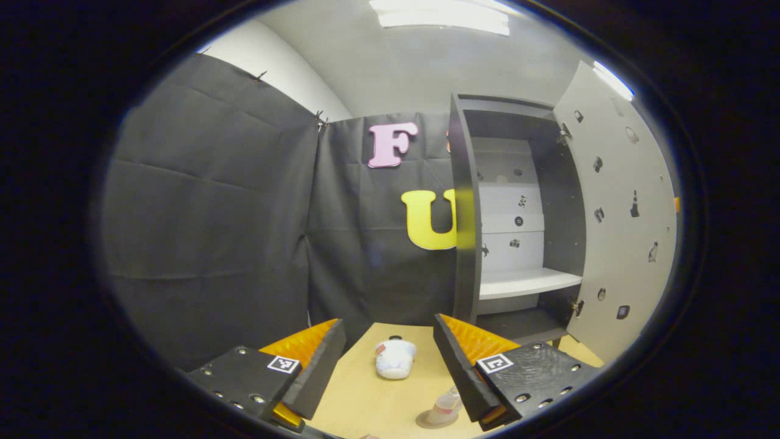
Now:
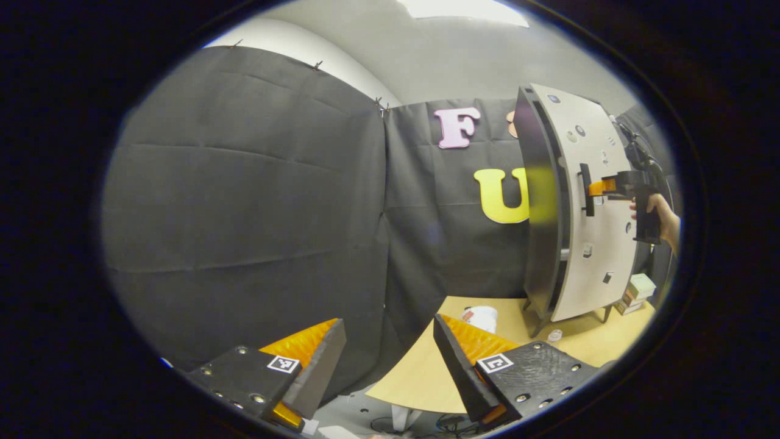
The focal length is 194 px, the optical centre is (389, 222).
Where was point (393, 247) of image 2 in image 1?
[314, 270]
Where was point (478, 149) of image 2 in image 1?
[409, 168]
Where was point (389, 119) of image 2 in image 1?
[323, 134]
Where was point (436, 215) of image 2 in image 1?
[357, 239]
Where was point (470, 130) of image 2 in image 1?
[404, 148]
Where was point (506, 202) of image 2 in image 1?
[435, 226]
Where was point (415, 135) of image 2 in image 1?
[345, 153]
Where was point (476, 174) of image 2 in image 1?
[404, 196]
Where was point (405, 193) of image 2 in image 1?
[328, 215]
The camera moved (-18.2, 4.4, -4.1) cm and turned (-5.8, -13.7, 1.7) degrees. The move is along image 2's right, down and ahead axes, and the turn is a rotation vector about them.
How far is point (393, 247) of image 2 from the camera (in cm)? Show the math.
Same point in image 1: (314, 270)
Lens distortion: too large to triangulate
Depth ≈ 115.6 cm
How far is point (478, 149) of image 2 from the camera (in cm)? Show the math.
Same point in image 1: (409, 168)
Lens distortion: too large to triangulate
Depth ≈ 98.3 cm
